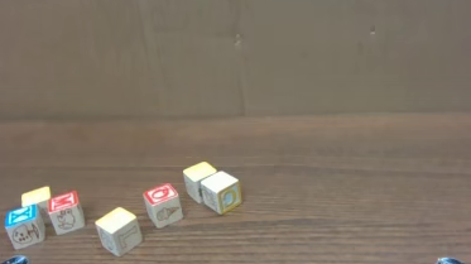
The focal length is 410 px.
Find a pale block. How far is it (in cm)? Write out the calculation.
Pixel: (116, 225)
Edges: (109, 214), (130, 250)
Span in the image = sqrt((130 - 109)**2 + (250 - 214)**2) = 42 px
Real span ~ 4.1 cm
Distance = focal length * real span / span in the image = 410 * 4.1 / 42 = 40.0 cm
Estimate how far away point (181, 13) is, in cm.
62.0
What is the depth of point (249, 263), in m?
0.36
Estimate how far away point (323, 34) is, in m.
0.58
